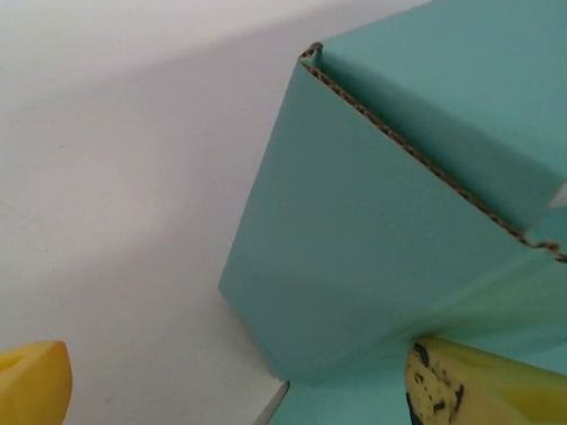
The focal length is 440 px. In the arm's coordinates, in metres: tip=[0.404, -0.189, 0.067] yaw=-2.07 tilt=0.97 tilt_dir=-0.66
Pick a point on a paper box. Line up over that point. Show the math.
Paper box: at (432, 129)
Spot straight below the gripper: (201, 386)
Gap right in the image ≈ 0.017 m
Gap up in the image ≈ 0.027 m
Image right, in the arm's axes = (cos(yaw), sin(yaw)) = (cos(-2.07), sin(-2.07)) = (-0.479, -0.878)
Image up, in the arm's axes = (-sin(yaw), cos(yaw)) = (0.878, -0.479)
Move = gap right × image right + gap up × image up = 0.017 × (-0.479, -0.878) + 0.027 × (0.878, -0.479) = (0.016, -0.028) m
Goal = tip + move = (0.404, -0.189) + (0.016, -0.028) = (0.420, -0.217) m
Length of the move = √(0.016² + (-0.028)²) = 0.032 m
Already lined up (within 0.02 m)? 0.032 ≥ 0.02, so no
